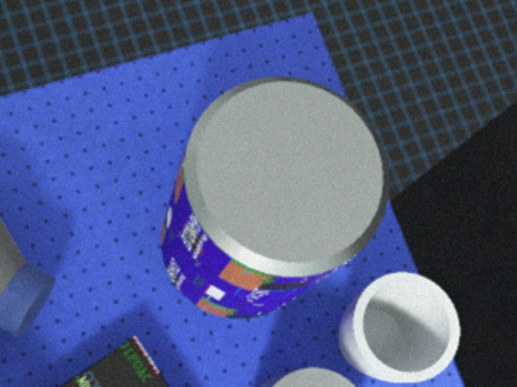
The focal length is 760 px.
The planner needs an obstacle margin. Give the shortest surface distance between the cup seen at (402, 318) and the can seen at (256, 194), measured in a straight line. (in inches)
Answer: 0.7 inches
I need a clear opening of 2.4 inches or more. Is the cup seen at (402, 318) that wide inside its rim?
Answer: No
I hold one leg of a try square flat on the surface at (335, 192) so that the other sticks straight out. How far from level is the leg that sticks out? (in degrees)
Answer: 90°
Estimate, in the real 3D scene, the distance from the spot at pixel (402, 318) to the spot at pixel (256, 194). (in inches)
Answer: 5.3 inches
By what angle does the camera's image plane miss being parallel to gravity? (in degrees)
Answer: 69°
